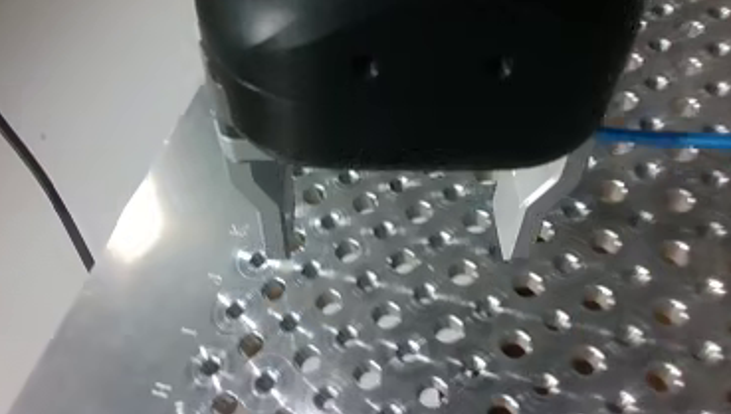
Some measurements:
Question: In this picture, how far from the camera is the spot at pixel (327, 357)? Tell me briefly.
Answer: The spot at pixel (327, 357) sits 187 millimeters from the camera.

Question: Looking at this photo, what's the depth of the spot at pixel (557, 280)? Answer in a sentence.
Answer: The z-distance from the camera to the spot at pixel (557, 280) is 188 millimeters.

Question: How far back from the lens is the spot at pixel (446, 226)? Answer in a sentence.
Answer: The distance from the camera to the spot at pixel (446, 226) is 205 millimeters.

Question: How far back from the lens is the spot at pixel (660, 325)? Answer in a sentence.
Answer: As far as I can tell, the spot at pixel (660, 325) is 175 millimeters from the camera.

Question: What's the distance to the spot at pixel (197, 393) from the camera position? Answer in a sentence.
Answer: Looking through the camera, the spot at pixel (197, 393) is about 188 millimeters away.

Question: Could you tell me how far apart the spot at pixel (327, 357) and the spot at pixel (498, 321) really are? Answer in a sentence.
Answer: Measured in 3D, the distance from the spot at pixel (327, 357) to the spot at pixel (498, 321) is 54 millimeters.

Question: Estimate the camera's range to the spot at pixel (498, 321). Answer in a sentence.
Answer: The spot at pixel (498, 321) is at a depth of 184 millimeters.

